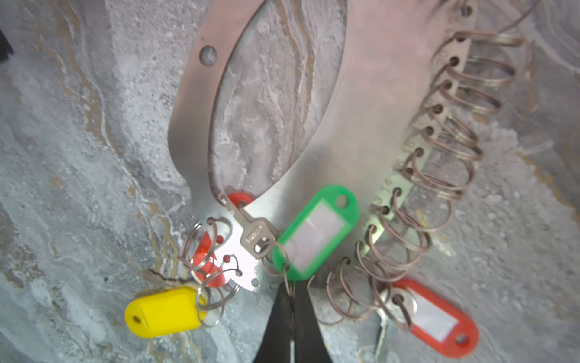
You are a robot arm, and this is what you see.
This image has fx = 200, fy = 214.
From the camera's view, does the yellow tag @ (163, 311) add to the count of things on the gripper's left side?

Yes

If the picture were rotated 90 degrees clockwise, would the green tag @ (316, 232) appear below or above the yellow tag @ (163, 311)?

Below

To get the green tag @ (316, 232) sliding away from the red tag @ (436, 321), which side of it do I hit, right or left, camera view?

Right

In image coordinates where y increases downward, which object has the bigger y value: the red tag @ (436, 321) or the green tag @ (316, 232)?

The red tag

